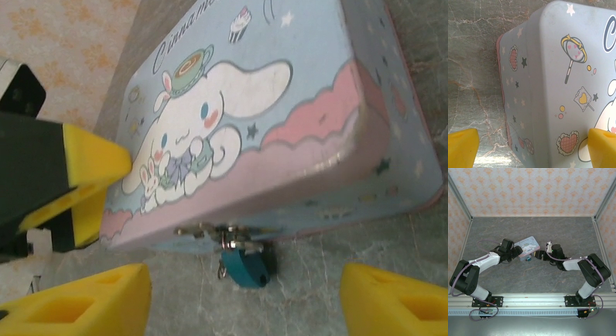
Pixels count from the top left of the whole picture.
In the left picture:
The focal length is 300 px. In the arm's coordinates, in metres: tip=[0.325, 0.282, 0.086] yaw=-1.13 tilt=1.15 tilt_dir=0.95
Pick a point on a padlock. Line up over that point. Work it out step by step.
Padlock: pixel (245, 265)
Where the gripper would land: (245, 277)
Error right in the picture ~ -0.046 m
Error up in the picture ~ 0.013 m
Picture right, in the arm's axes = (cos(yaw), sin(yaw)) = (cos(-1.13), sin(-1.13)) = (0.427, -0.904)
Picture up, in the arm's axes = (-sin(yaw), cos(yaw)) = (0.904, 0.427)
Move = error right * picture right + error up * picture up = -0.046 * (0.427, -0.904) + 0.013 * (0.904, 0.427) = (-0.008, 0.047) m
Target = tip + move = (0.325, 0.282) + (-0.008, 0.047) = (0.317, 0.329) m
Length of the move = sqrt((-0.008)**2 + 0.047**2) = 0.048 m
Lined up before moving (within 0.02 m)? 0.048 >= 0.02, so no
